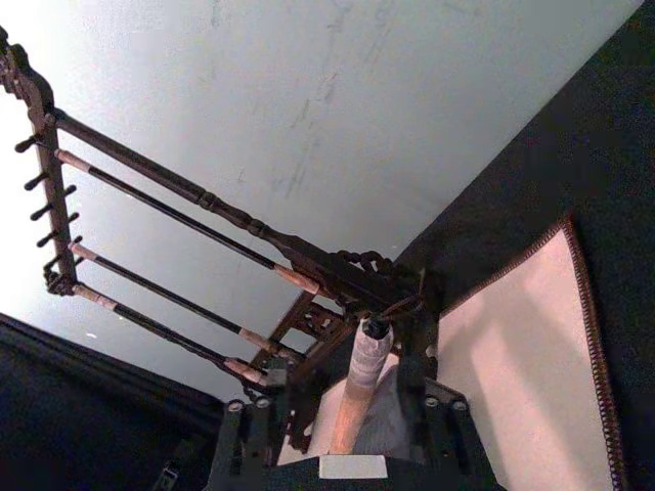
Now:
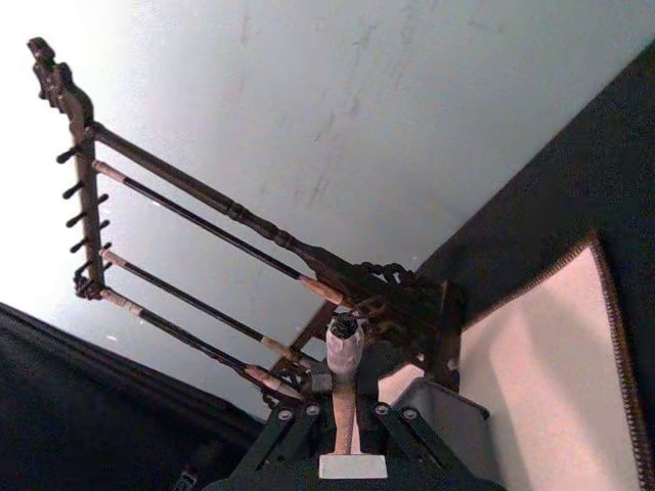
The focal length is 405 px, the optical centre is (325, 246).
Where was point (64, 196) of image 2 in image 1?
[27, 188]
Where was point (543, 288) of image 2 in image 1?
[518, 273]
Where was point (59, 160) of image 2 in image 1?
[18, 148]
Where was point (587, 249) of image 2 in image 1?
[561, 232]
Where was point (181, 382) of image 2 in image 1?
[162, 376]
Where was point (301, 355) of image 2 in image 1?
[280, 346]
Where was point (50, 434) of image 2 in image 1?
[26, 434]
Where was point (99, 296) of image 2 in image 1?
[72, 291]
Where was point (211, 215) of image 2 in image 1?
[182, 205]
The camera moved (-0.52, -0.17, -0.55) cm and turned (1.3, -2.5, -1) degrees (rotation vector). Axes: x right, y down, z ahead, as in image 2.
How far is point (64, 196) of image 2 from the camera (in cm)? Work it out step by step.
Same point in image 1: (27, 188)
Lens distortion: small
Without the rotation = (27, 188) rotated by (-1.3, 2.5, 1) degrees = (55, 194)
Parallax in x = 55 - 64 = -9 px, too small to triangulate
Depth by eye ≈ 32.7 cm
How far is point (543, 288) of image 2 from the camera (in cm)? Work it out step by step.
Same point in image 1: (518, 273)
Lens distortion: small
Without the rotation = (518, 273) rotated by (-1.3, 2.5, 1) degrees = (540, 287)
Parallax in x = 540 - 543 = -3 px, too small to triangulate
Depth by eye ≈ 25.0 cm
